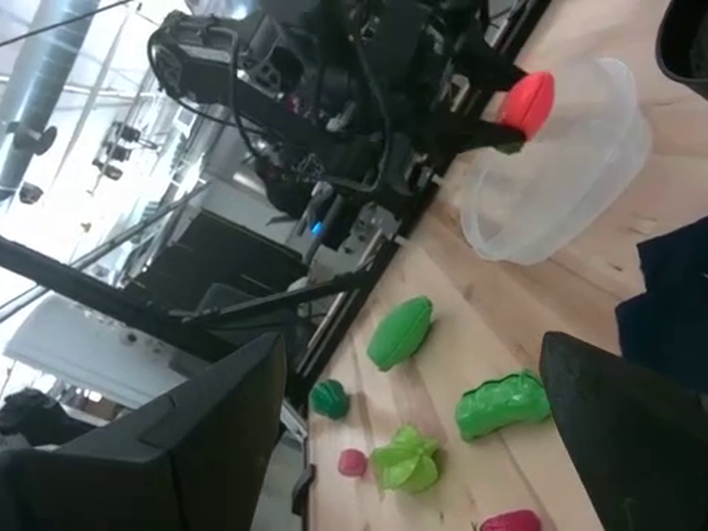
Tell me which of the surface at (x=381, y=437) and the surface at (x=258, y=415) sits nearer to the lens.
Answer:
surface at (x=258, y=415)
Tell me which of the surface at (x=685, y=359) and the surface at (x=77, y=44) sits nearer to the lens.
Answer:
surface at (x=685, y=359)
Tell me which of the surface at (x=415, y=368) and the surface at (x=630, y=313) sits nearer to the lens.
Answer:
surface at (x=630, y=313)
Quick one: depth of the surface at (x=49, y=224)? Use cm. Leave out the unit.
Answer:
393.9
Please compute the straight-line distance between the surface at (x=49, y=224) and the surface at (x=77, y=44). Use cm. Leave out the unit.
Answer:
141.9
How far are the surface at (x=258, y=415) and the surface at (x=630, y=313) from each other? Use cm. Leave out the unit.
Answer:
25.3
